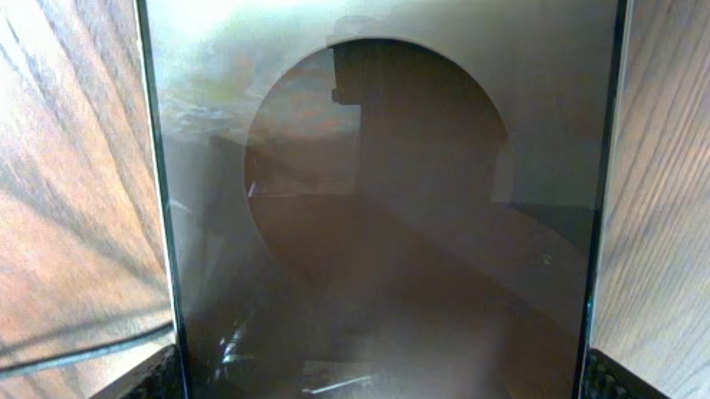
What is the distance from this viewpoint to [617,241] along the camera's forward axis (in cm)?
28.8

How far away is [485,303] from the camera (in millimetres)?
84

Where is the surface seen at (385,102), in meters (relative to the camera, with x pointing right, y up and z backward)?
(0.005, 0.016, -0.076)

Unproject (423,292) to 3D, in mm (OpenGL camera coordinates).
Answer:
(12, -17, -84)

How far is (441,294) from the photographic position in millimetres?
84

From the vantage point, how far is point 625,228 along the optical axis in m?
0.282

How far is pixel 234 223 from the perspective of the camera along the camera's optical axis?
0.082 meters

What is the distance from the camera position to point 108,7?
0.469 feet

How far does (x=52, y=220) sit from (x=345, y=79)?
0.515ft

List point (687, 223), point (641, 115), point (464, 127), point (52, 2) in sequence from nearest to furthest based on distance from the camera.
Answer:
point (464, 127) → point (52, 2) → point (641, 115) → point (687, 223)

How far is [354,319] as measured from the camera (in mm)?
85

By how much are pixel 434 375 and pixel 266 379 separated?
1.25 inches

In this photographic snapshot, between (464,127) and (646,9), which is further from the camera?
(646,9)

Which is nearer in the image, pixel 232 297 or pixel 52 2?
pixel 232 297

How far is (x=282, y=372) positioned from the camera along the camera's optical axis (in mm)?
88

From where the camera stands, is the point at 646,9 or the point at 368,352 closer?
the point at 368,352

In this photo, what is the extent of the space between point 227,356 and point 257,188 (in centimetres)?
3.2

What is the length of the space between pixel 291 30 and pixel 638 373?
0.534 metres

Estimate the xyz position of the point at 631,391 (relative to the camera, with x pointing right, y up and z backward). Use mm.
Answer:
(43, -30, -69)

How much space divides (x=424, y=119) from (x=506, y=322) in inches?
1.59

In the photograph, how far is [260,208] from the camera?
8.1cm

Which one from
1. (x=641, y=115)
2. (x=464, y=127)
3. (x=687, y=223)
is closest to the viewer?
(x=464, y=127)

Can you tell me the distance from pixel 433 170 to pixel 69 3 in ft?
0.405
